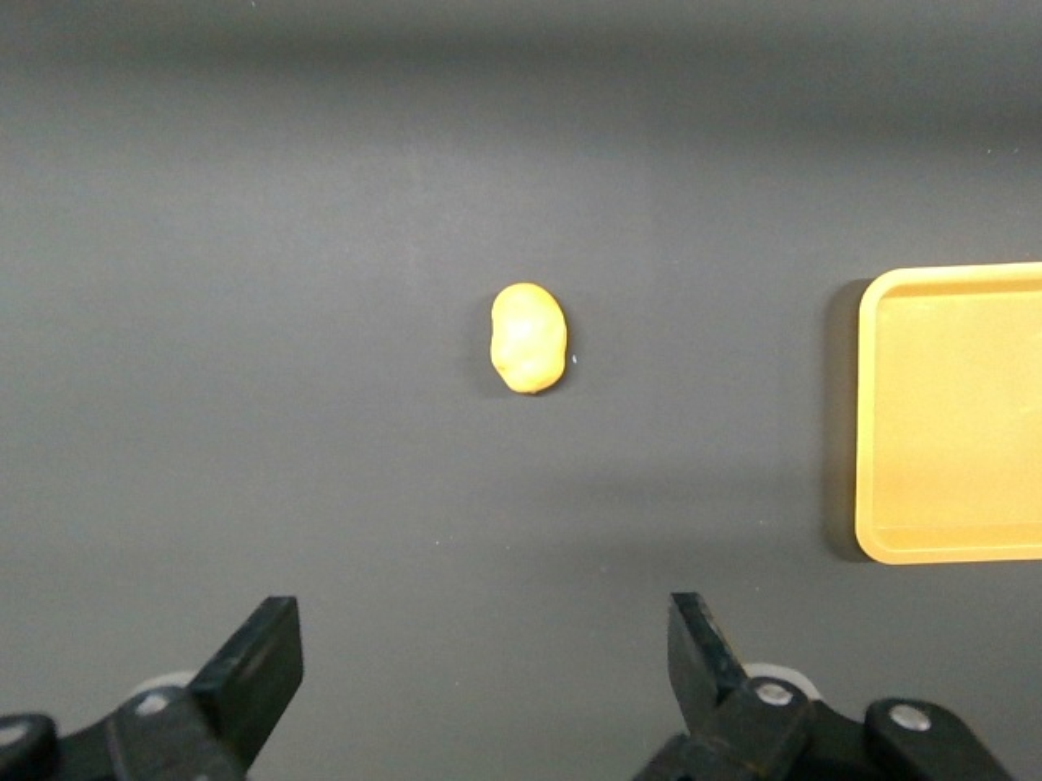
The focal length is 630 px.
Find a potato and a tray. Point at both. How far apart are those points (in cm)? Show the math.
Potato: pixel (526, 340), depth ≈ 53.0 cm
Tray: pixel (959, 415), depth ≈ 57.0 cm
Offset across the image ≈ 40.0 cm
Depth offset = 57.0 - 53.0 = 4.0 cm
Total distance = √(offset across the image² + depth offset²) = √(40.0² + 4.0²) = 40.2 cm
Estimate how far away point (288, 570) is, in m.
0.60
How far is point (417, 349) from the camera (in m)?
0.58
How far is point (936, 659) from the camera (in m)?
0.60
